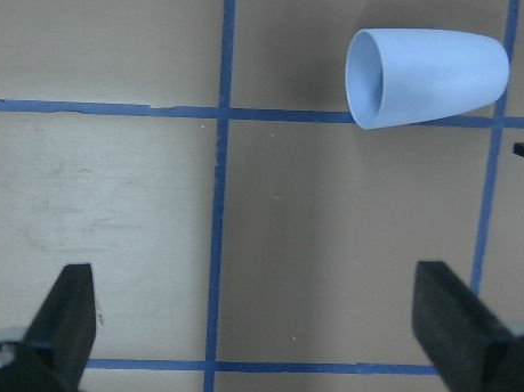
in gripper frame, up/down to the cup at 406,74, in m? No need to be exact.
up 0.04 m
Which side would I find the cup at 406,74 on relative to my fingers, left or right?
right
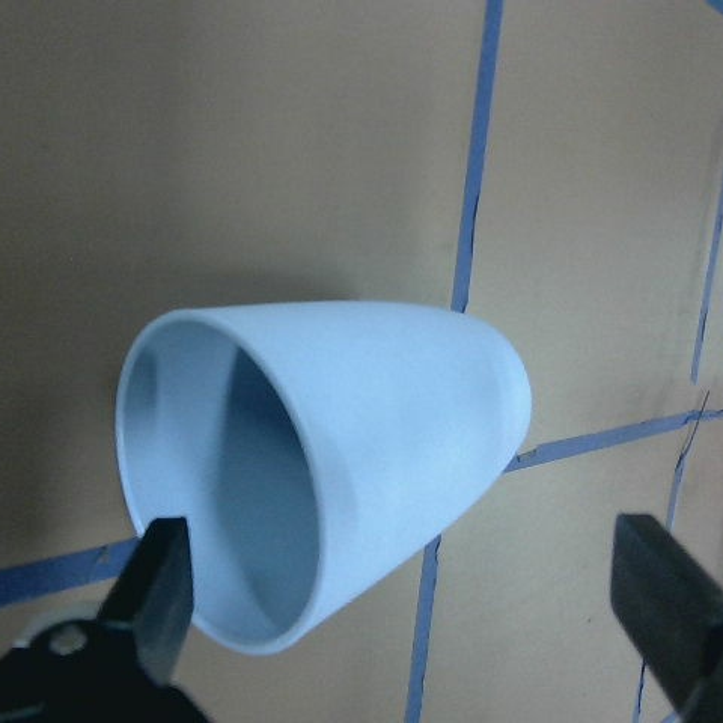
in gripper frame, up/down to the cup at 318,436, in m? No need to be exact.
up 0.03 m
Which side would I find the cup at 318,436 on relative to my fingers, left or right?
left
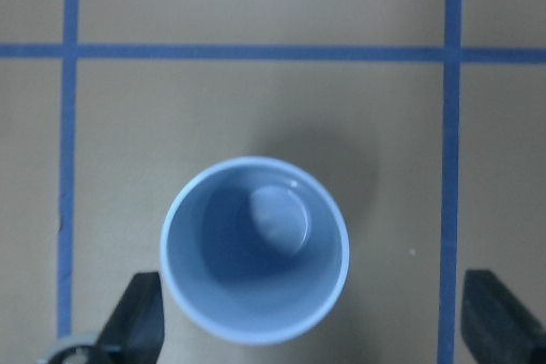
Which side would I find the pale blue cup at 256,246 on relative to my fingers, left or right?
left
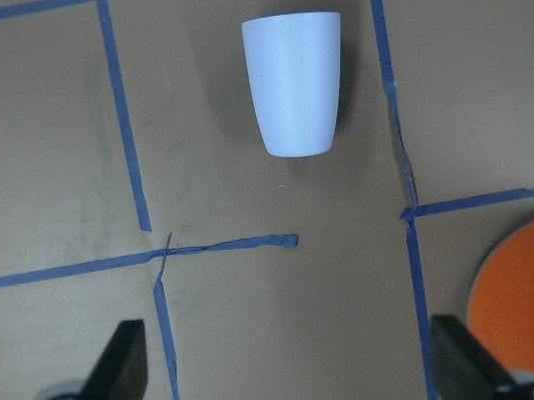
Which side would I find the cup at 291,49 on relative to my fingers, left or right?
right
